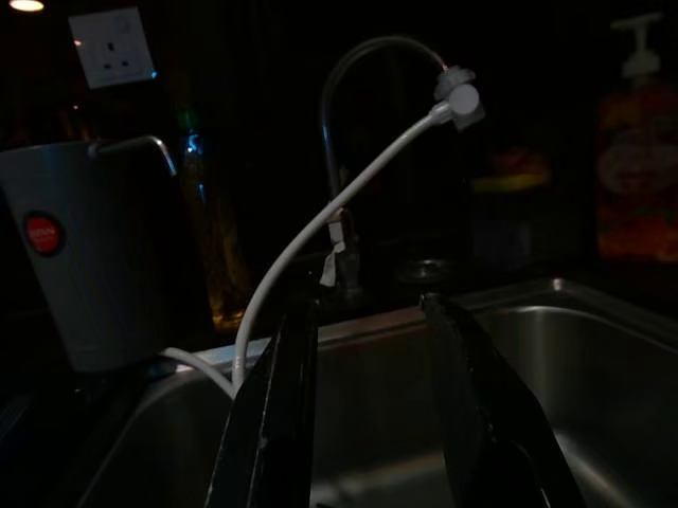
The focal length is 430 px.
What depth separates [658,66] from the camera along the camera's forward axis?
473mm

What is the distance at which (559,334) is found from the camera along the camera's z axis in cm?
50.6

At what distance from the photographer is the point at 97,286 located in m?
0.445

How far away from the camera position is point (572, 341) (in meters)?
0.495

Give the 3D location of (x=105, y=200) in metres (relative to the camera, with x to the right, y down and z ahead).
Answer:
(-0.241, -0.048, 0.437)

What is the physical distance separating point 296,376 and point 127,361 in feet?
1.537

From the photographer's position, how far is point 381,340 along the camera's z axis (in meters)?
0.517

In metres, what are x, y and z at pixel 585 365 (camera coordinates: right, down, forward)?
(0.277, 0.134, 0.485)

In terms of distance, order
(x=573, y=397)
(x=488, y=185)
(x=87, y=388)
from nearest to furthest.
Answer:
(x=87, y=388), (x=573, y=397), (x=488, y=185)

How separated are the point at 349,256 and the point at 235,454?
1.542 feet

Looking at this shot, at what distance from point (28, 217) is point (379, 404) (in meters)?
0.435

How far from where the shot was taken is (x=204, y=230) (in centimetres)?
50.8

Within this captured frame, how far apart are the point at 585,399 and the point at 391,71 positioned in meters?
0.470

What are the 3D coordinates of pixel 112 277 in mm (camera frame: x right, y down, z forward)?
(-240, 32, 450)

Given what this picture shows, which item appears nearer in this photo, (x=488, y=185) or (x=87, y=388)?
(x=87, y=388)

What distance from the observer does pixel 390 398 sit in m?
0.529

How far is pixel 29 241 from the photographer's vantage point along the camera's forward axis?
43.1cm

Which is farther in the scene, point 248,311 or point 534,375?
point 534,375

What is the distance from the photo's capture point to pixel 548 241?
1.887 feet

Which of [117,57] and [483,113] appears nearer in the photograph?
[483,113]

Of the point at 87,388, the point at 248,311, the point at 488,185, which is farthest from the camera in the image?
the point at 488,185

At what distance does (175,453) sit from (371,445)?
0.760 ft

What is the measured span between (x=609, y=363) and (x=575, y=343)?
0.139ft
